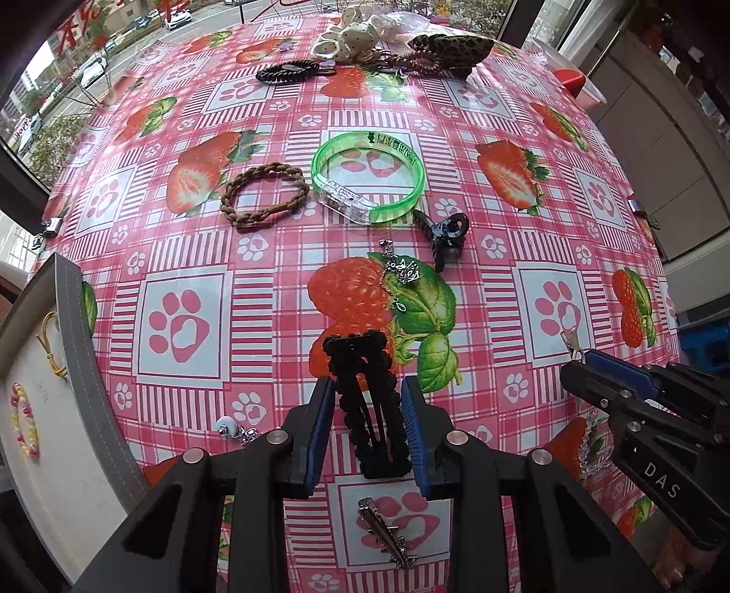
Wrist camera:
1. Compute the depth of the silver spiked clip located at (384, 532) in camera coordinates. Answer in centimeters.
Approximately 12.2 cm
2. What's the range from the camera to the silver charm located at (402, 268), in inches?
Approximately 6.4 in
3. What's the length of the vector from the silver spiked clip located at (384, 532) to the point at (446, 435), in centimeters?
Approximately 10.1 cm
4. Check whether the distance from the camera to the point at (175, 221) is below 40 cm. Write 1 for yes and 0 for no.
1
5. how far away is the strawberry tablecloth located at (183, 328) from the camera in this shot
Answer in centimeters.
Approximately 14.5 cm
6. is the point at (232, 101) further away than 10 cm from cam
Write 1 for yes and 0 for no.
1
